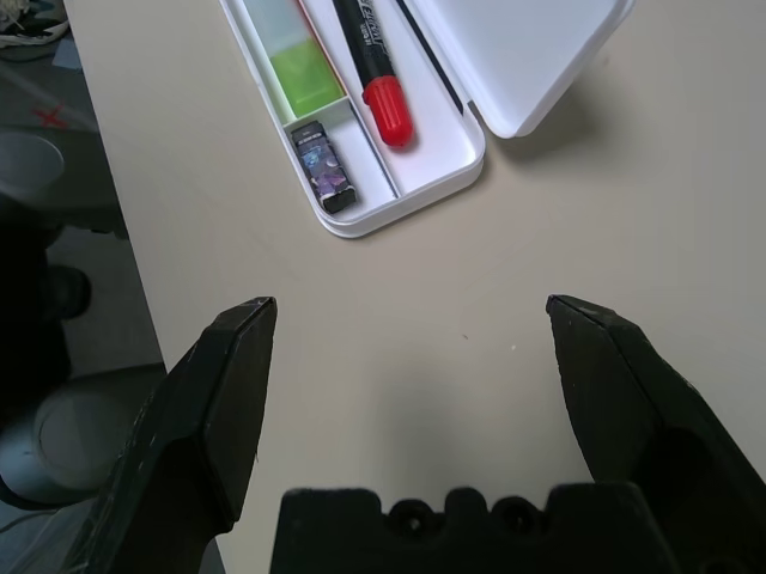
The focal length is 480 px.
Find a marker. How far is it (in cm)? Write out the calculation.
Pixel: (384, 96)
Edge pixels: (359, 76), (391, 65)
Span in the image = sqrt((391 - 359)^2 + (76 - 65)^2) = 34 px
Actual span: about 1.6 cm
Distance = focal length * actual span / span in the image = 480 * 1.6 / 34 = 22.6 cm
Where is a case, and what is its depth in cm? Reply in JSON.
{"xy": [509, 56], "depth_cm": 19.0}
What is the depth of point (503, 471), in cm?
18.7
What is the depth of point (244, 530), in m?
0.194
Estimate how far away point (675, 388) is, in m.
0.080
